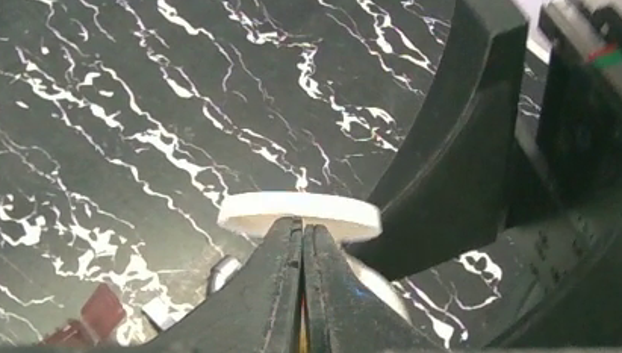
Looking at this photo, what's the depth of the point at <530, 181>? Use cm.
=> Around 19 cm
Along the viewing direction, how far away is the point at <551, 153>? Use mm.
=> Around 179 mm
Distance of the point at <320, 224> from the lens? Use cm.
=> Around 14 cm
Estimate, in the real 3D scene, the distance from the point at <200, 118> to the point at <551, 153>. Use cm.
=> Around 44 cm
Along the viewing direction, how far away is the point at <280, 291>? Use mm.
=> Around 104 mm
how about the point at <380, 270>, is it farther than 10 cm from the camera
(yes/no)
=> Yes
